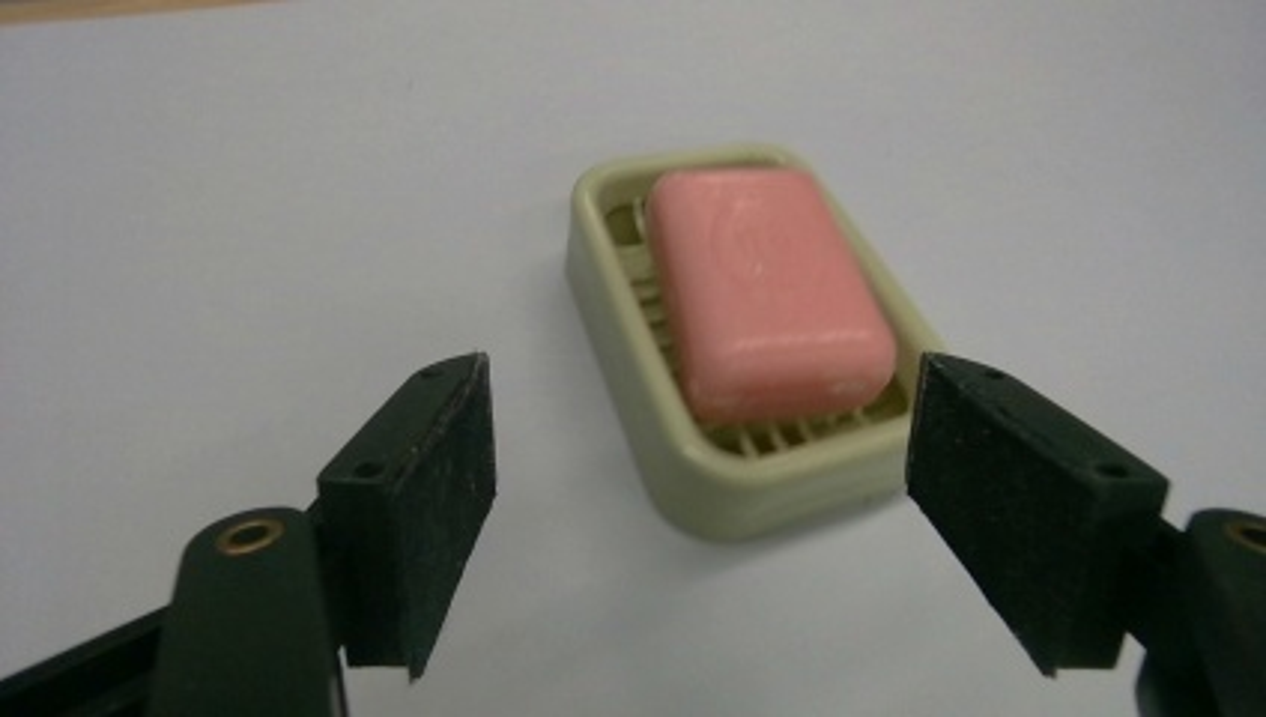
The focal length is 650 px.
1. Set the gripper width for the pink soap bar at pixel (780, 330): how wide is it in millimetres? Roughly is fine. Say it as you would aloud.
fifty-four millimetres
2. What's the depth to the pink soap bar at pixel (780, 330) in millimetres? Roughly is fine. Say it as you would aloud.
one hundred sixty-four millimetres
